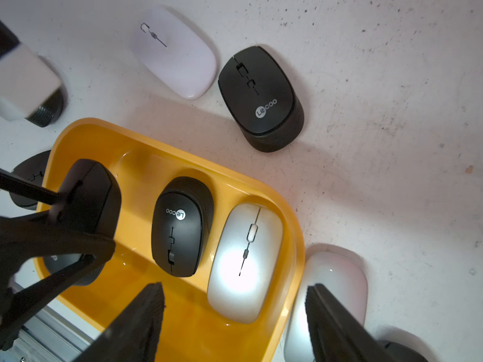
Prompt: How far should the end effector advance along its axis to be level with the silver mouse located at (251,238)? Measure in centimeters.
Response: About 8.3 cm along the axis.

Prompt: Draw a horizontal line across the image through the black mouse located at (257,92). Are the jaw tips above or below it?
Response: The jaw tips appear below the black mouse located at (257,92) in the image.

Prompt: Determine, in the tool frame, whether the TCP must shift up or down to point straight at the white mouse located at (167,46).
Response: Shift up.

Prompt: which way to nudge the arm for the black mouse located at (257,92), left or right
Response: Right, that's it.

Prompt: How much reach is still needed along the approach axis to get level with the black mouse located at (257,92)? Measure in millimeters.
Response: It's 134 mm.

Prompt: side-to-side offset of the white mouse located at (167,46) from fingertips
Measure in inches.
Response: 3.4 in left, roughly.

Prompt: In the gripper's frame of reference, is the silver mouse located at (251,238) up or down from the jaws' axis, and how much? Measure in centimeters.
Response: The gripper should go 4.0 cm down.

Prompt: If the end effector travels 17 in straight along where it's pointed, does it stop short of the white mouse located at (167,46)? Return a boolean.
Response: false

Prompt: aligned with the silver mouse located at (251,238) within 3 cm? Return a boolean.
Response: false

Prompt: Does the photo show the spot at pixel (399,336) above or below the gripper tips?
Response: The spot at pixel (399,336) appears below the gripper tips in the photo.

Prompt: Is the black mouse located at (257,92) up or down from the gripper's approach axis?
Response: The gripper should go up.

